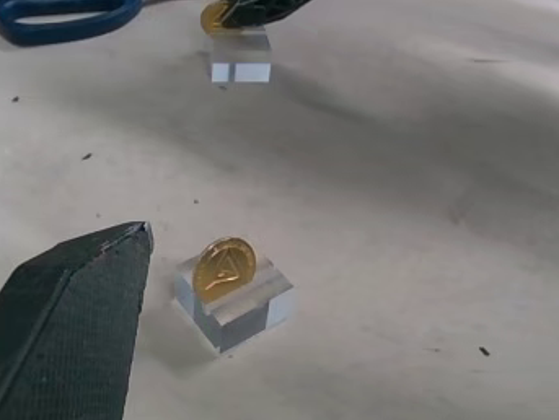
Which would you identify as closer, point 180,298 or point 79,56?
point 180,298

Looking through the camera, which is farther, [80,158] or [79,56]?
[79,56]

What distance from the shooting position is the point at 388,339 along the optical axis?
22.7 cm

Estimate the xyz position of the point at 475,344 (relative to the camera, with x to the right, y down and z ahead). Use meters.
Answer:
(0.071, 0.048, 0.229)

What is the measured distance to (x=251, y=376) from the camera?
0.691ft

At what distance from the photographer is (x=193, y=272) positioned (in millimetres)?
220

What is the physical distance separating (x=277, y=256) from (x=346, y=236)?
31mm

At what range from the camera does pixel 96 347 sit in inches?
3.15

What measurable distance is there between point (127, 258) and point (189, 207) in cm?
16.7

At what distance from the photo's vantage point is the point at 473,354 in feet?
0.743

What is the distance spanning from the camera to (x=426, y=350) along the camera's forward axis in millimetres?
225

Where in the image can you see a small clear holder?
(240, 59)

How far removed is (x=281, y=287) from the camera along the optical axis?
0.223 m

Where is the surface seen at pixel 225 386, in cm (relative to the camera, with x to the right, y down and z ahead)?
(-1.7, 5.6, 20.7)

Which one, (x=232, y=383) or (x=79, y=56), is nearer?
(x=232, y=383)

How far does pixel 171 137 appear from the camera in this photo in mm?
289

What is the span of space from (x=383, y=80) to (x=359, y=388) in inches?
7.24

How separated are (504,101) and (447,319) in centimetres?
15.9
